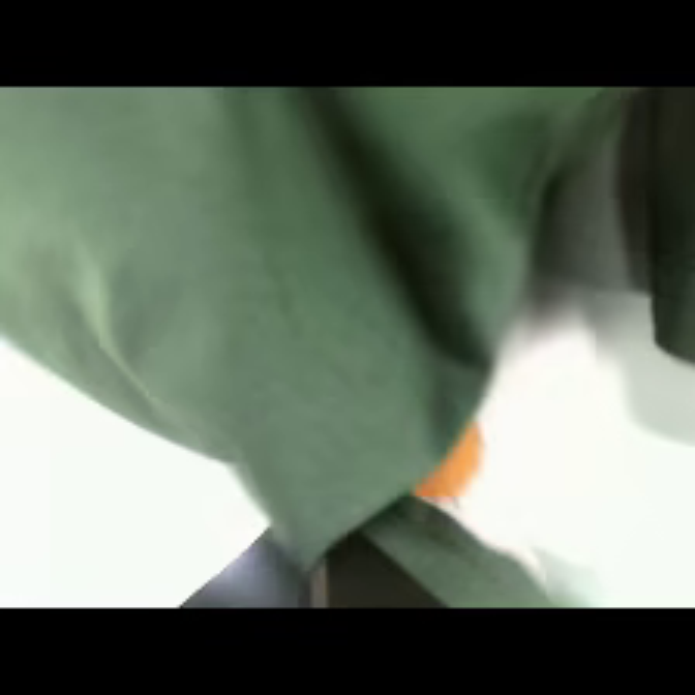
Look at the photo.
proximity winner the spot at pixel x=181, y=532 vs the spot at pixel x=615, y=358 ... The spot at pixel x=615, y=358
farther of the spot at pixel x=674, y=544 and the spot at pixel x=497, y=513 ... The spot at pixel x=497, y=513
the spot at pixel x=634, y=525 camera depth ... 19 centimetres
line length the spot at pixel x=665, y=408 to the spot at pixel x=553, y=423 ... 3 centimetres
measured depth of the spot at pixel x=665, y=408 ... 18 centimetres
